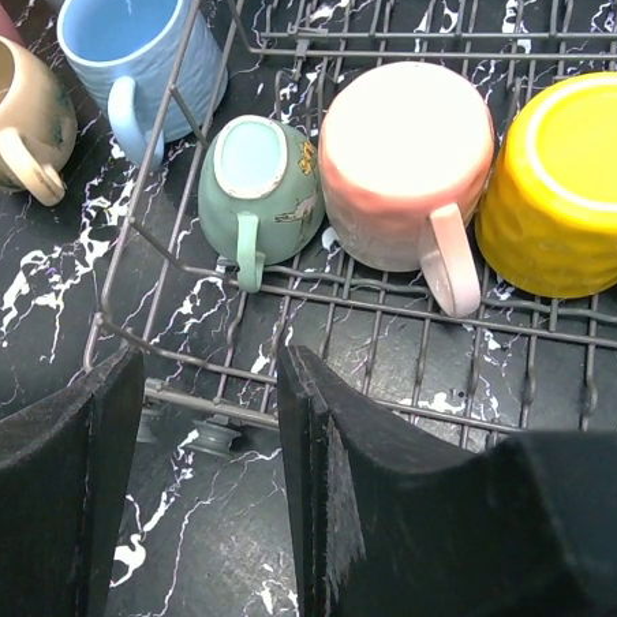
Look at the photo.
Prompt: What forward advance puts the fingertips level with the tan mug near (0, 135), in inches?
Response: About 8.8 in.

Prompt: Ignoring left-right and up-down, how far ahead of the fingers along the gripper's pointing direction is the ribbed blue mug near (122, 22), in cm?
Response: About 32.0 cm.

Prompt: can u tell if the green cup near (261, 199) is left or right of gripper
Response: Right.

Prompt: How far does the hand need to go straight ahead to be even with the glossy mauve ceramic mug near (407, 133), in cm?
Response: About 13.4 cm.

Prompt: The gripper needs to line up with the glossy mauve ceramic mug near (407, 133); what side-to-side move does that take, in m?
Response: Right 0.089 m.

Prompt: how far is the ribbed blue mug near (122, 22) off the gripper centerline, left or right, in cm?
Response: Left 7.2 cm.

